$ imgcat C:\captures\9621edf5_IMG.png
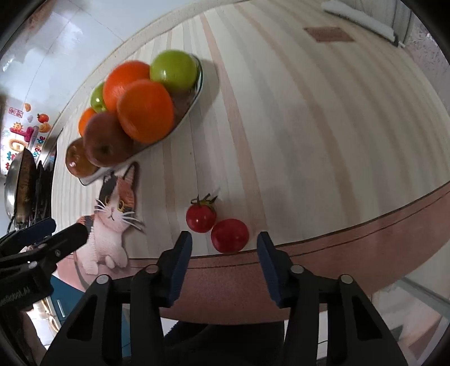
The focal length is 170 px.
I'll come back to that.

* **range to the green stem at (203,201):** 158 mm
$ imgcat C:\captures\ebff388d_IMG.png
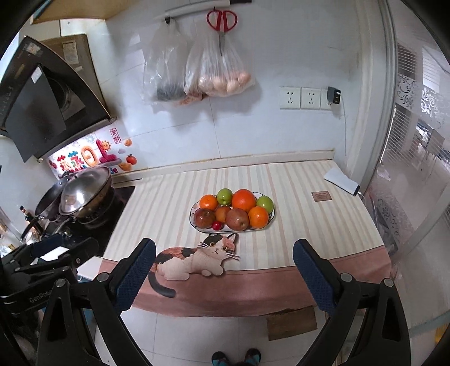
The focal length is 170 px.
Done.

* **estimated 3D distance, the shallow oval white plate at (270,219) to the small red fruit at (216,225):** 166 mm
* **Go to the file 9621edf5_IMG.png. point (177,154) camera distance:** 186 mm
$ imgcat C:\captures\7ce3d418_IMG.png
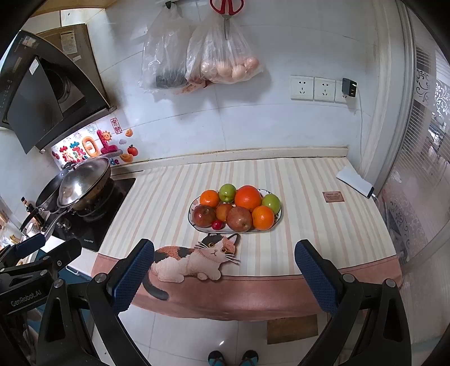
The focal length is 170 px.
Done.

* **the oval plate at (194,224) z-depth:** 490 mm
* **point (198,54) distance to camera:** 371 mm
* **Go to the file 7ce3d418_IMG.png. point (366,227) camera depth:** 397 mm
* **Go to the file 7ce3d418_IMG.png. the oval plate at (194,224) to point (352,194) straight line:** 545 mm
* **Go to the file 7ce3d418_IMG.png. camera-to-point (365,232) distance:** 387 mm
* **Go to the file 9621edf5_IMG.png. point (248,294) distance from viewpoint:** 138 mm
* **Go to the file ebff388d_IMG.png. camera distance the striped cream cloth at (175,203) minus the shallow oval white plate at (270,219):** 152 mm
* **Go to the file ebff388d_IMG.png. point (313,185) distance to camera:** 622 mm
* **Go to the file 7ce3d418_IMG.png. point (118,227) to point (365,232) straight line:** 839 mm
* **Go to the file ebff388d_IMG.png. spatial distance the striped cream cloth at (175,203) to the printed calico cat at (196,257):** 265 mm
